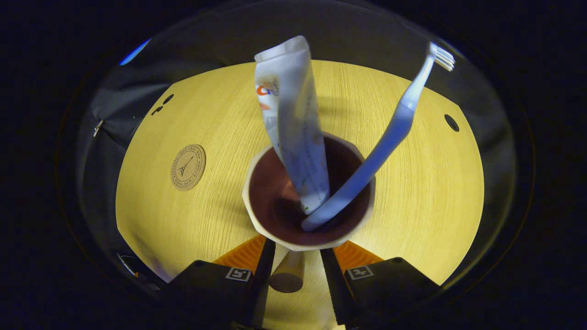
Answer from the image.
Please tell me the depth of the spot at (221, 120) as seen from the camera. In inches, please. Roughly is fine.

~9 inches.

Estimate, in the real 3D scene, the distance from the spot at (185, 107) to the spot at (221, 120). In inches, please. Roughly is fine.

~7 inches.

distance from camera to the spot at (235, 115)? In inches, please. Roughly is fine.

~9 inches.

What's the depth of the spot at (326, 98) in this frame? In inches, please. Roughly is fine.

~9 inches.

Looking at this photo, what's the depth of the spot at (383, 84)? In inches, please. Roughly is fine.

~9 inches.

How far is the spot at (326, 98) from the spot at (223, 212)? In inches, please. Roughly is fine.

~10 inches.

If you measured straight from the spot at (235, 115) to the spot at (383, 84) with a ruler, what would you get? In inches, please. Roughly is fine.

~13 inches.

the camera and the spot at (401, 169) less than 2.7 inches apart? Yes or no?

No.

